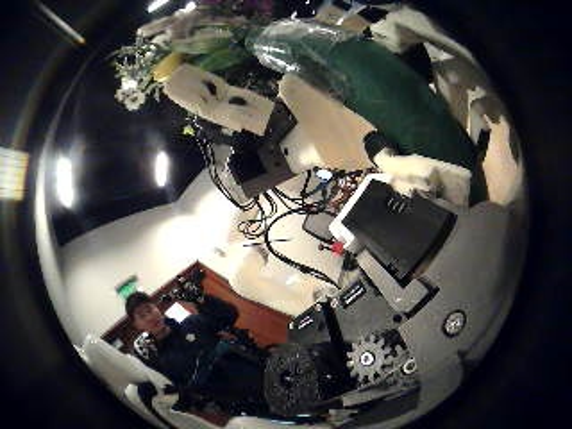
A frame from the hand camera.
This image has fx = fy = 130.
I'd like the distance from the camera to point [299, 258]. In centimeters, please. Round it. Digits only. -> 217
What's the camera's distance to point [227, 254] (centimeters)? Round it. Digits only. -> 196
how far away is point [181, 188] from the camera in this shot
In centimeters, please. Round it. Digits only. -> 268
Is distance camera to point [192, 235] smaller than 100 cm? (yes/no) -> No
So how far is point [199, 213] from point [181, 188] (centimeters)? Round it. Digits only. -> 103
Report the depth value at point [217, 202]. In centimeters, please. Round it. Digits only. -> 251
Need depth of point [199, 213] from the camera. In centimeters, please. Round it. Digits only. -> 232
